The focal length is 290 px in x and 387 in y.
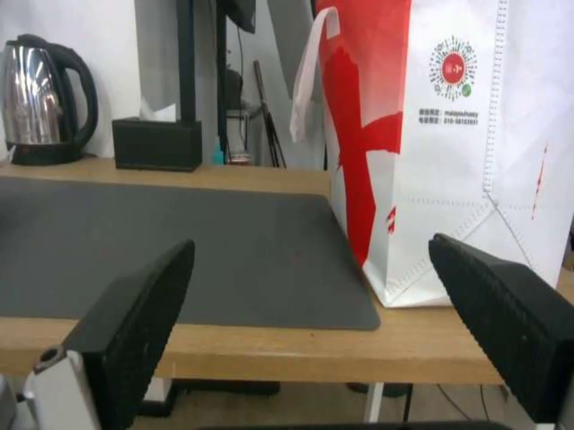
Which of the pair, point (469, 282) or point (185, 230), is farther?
point (185, 230)

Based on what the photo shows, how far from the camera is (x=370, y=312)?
1.018 feet

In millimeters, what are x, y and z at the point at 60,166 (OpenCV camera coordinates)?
(-583, -98, 753)

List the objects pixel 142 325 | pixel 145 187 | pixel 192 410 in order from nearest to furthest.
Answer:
pixel 142 325 → pixel 145 187 → pixel 192 410

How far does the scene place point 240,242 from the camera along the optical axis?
0.442 metres

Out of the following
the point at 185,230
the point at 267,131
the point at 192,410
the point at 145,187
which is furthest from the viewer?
the point at 267,131

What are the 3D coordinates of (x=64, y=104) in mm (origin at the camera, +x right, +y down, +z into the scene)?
(-580, -222, 762)

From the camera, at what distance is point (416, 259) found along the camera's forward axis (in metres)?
0.305

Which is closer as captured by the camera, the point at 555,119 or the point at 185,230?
the point at 555,119

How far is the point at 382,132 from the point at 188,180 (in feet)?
1.775

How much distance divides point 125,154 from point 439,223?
29.62 inches

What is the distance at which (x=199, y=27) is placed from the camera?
1.228 m

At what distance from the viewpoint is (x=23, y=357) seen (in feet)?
0.803

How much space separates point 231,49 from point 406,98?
8.577 ft

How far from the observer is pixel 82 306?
29.4cm

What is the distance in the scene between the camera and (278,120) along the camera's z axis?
293.4 cm

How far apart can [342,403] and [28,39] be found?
4.588 ft

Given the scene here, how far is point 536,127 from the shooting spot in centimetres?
27.5

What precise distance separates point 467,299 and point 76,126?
97.5cm

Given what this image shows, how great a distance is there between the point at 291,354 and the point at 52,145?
811mm

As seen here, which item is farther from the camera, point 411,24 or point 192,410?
point 192,410

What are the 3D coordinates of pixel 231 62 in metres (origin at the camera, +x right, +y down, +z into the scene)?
(-0.504, -1.039, 2.623)

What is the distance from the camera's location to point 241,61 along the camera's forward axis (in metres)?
2.649
